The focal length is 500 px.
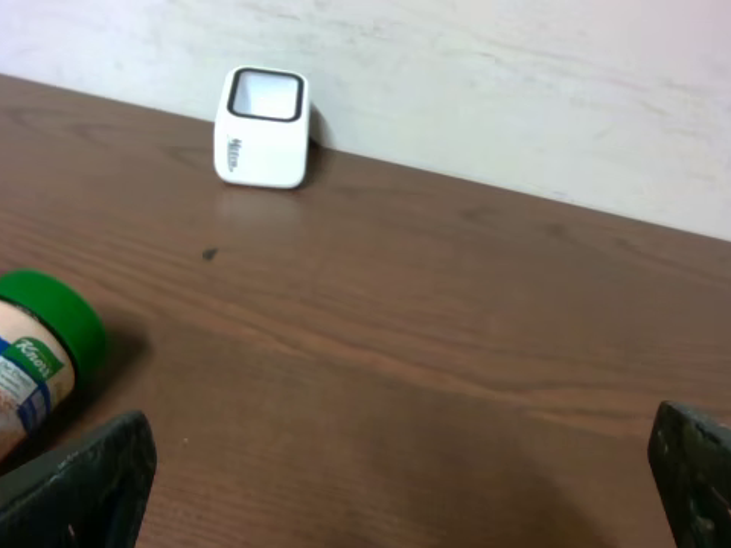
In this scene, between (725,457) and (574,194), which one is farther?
(574,194)

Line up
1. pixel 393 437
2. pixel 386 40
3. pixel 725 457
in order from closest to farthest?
pixel 725 457 → pixel 393 437 → pixel 386 40

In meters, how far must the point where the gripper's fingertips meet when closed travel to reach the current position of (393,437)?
0.191

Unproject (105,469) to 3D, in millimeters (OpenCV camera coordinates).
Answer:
(-42, 32, 83)

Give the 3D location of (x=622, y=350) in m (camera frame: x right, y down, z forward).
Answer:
(0.193, 0.058, 0.361)

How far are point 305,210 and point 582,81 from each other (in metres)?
0.313

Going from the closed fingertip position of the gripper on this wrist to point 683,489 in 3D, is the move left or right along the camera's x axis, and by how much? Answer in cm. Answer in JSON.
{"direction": "right", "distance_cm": 5.0}

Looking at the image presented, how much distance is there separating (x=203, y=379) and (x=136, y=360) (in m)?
0.043

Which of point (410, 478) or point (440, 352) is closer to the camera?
point (410, 478)

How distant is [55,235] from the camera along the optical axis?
39.4 centimetres

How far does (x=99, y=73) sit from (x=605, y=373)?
66.2 cm

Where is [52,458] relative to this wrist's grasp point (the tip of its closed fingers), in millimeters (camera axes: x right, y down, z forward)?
(-53, -6, -17)

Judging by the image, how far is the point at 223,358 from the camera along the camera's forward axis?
31.0 centimetres

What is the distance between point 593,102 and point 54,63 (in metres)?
0.651

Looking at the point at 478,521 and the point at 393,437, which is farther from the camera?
the point at 393,437

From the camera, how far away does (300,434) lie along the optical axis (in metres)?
0.271

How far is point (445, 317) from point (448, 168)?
268 mm

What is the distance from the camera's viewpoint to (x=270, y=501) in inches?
9.40

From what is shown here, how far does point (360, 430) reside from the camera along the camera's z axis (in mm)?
278

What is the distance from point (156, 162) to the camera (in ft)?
1.690

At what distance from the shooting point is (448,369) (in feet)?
1.066

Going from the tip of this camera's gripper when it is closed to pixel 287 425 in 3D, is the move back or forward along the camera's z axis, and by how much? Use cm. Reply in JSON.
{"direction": "forward", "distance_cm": 18.1}

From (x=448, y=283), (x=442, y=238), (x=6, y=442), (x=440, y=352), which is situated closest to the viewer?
(x=6, y=442)

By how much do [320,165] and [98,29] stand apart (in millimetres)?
318

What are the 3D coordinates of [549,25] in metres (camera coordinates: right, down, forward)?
(0.182, -0.247, 0.476)

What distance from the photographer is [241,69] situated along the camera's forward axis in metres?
0.518

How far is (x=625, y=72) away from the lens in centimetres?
48.0
